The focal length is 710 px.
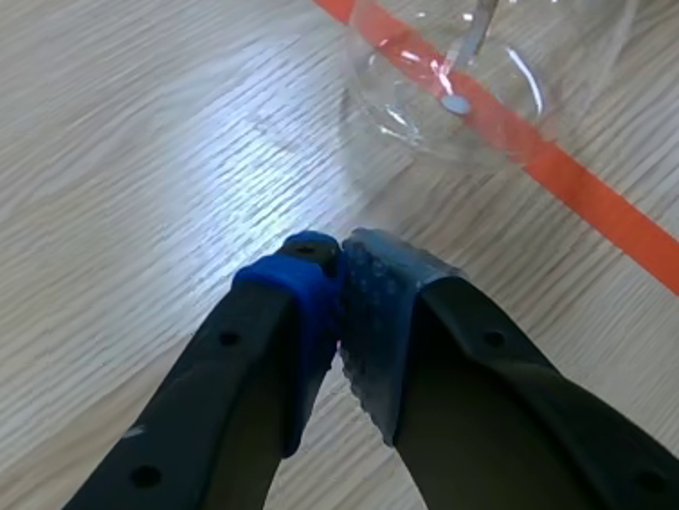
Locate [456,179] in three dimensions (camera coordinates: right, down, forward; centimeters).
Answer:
(4.4, -2.9, 27.5)

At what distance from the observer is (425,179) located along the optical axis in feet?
0.897

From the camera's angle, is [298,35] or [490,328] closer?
[490,328]

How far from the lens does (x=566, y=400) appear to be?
0.264ft

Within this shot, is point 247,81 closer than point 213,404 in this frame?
No

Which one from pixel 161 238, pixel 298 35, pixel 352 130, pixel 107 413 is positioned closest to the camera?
pixel 107 413

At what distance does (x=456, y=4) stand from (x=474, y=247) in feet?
0.284

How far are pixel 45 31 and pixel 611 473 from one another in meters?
0.287

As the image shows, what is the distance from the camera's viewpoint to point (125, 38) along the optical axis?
28.9 centimetres

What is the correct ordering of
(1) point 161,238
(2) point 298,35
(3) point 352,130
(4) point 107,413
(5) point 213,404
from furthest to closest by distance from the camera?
(2) point 298,35
(3) point 352,130
(1) point 161,238
(4) point 107,413
(5) point 213,404

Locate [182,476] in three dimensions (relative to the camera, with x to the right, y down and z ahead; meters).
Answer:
(-0.015, 0.021, 0.067)

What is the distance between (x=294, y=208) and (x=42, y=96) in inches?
4.39

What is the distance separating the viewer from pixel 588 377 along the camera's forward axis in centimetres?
24.4

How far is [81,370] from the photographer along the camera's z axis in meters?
0.224

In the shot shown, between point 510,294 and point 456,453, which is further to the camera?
point 510,294

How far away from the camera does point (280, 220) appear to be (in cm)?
25.7

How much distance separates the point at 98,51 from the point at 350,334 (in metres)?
0.214

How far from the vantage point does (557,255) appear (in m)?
0.265

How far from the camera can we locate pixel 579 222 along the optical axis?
27.3 cm

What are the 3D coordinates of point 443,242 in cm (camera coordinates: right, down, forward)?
(3.8, -0.5, 26.2)

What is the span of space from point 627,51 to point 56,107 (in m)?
0.245

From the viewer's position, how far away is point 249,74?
288mm
